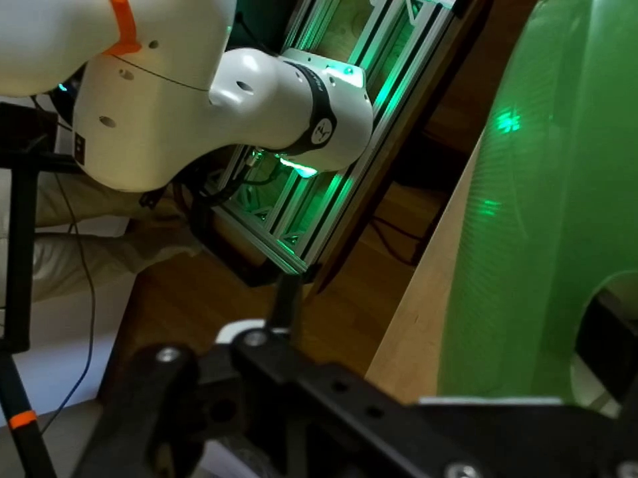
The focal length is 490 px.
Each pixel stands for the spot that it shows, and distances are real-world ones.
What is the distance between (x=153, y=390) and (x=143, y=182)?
44.9 centimetres

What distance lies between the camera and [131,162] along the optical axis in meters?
0.486

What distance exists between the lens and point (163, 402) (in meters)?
0.094

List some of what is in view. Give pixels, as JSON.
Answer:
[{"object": "lid", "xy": [561, 199]}]

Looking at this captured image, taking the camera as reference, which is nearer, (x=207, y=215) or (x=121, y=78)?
(x=121, y=78)

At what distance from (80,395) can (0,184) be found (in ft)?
5.083

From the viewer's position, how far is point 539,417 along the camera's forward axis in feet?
0.298

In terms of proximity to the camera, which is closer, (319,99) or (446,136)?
(319,99)

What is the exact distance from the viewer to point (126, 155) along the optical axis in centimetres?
47.9

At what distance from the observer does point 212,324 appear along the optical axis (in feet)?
6.883

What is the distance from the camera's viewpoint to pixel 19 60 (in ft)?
1.290

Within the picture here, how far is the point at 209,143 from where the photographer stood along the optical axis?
0.536m

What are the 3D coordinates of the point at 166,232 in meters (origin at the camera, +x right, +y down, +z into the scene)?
(-0.556, -0.025, 1.810)

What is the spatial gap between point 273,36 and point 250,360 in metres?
0.796

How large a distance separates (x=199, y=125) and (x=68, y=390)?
231.9 cm

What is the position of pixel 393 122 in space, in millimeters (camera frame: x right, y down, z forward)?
(111, -175, 726)

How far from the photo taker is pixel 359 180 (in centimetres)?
75.5

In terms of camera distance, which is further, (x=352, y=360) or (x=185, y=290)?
(x=185, y=290)
